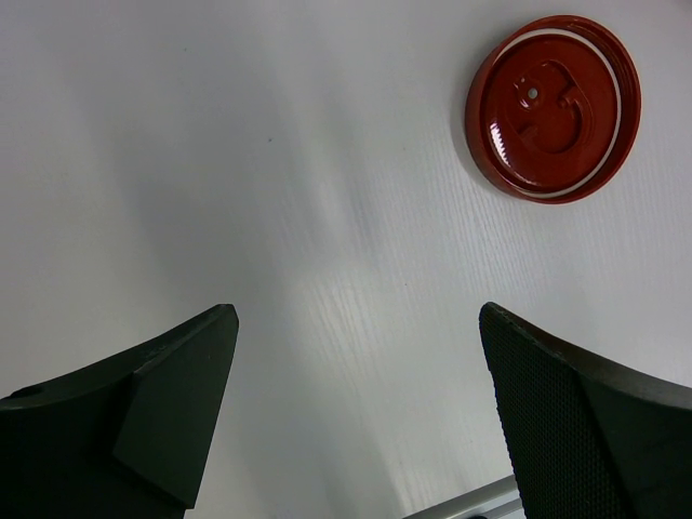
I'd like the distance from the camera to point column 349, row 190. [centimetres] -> That's 27.4 cm.
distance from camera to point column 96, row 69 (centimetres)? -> It's 24.0 cm away.
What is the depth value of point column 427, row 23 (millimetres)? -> Roughly 262 mm.
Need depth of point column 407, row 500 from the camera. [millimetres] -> The camera is 325 mm from point column 407, row 500.
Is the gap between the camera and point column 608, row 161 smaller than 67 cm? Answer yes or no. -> yes
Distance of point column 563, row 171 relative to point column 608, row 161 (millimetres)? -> It's about 33 mm.
